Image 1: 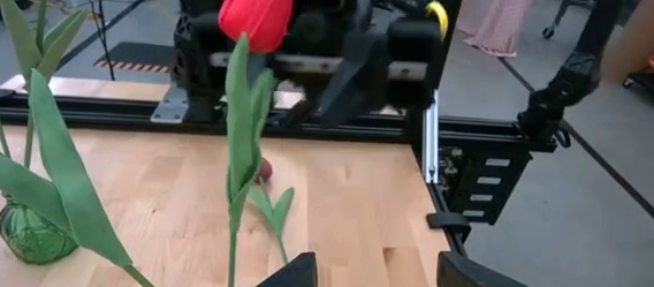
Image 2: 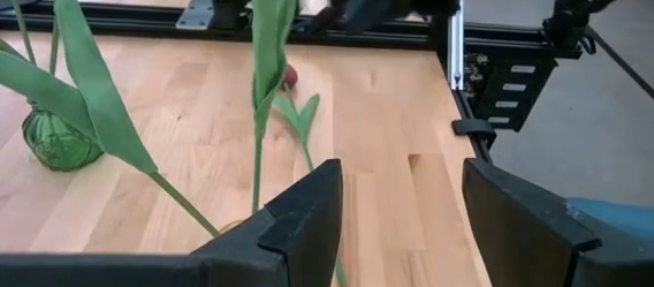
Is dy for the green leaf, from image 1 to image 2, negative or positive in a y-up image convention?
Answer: positive
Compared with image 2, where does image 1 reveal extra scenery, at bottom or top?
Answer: top
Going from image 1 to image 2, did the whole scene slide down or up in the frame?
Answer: up
